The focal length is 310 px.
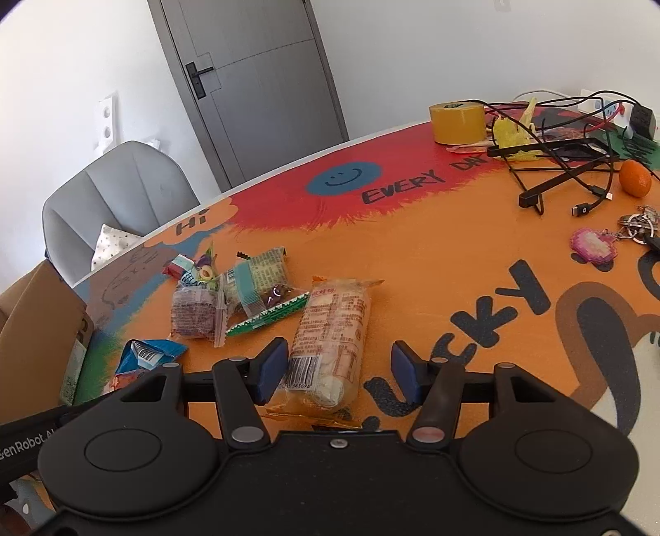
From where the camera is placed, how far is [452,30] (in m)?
0.640

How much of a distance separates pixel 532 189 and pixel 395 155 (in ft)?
0.649

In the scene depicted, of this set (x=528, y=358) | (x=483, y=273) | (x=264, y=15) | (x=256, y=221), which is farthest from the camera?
(x=264, y=15)

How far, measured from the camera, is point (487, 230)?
22.4 cm

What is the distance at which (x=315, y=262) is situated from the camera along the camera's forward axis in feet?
0.817

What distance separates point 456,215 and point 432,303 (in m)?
0.101

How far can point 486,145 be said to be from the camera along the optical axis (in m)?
0.346

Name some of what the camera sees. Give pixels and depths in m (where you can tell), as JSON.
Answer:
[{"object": "yellow tape roll", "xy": [456, 122], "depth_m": 0.344}, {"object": "long tan cracker packet", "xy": [330, 326], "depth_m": 0.143}, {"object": "small orange fruit", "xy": [635, 177]}, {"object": "pink charm", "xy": [592, 243], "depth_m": 0.177}, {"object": "wire stand", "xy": [557, 165]}]

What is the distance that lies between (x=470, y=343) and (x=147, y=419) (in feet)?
0.511

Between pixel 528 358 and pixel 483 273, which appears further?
pixel 483 273

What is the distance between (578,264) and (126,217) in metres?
0.968

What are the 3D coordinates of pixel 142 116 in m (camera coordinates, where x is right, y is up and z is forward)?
(-1.096, 0.863, 1.293)

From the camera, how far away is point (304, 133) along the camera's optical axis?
173.6 cm

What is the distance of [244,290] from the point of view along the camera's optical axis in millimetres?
206

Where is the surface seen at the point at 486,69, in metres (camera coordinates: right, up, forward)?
(0.397, 0.544, 0.627)

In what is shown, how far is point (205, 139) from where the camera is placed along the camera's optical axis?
5.008 feet

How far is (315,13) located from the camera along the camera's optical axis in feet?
4.230

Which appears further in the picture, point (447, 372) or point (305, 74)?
point (305, 74)
